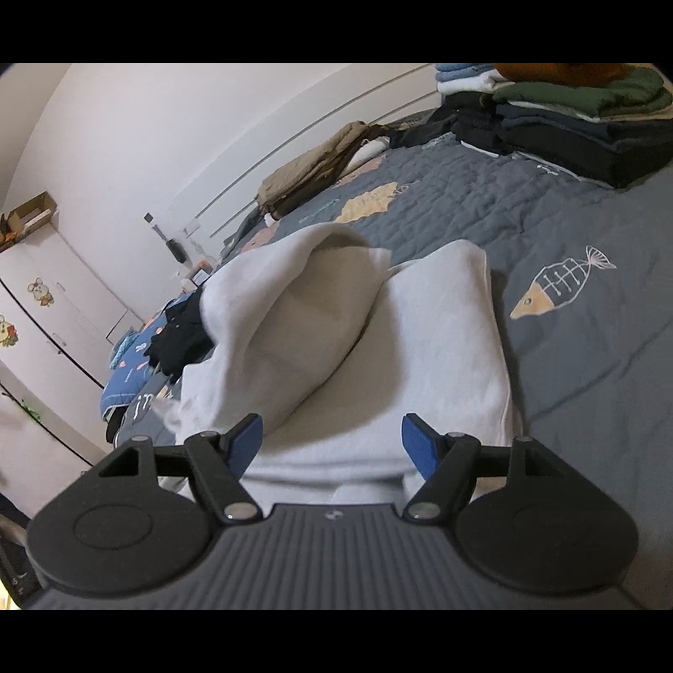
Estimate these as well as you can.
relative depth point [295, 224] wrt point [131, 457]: 103.4cm
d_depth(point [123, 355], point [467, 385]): 97.4cm
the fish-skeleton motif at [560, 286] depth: 24.6cm
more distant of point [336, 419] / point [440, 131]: point [440, 131]
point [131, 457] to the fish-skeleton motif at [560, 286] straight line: 34.3cm
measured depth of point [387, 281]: 32.2cm
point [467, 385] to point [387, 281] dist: 15.4cm
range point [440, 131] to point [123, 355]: 159.2cm
